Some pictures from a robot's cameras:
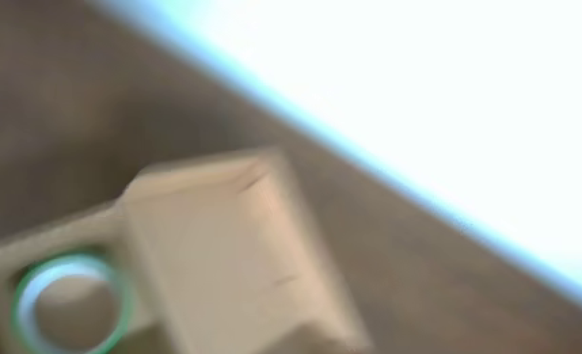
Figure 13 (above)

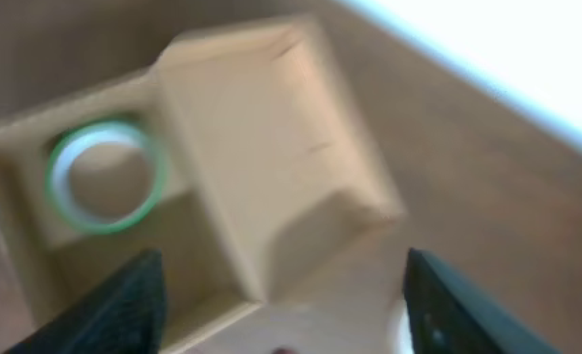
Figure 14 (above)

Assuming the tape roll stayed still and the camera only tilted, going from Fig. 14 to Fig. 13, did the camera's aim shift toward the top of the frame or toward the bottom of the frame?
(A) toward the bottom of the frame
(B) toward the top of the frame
B

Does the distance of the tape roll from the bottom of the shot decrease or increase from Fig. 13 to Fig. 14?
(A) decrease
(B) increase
B

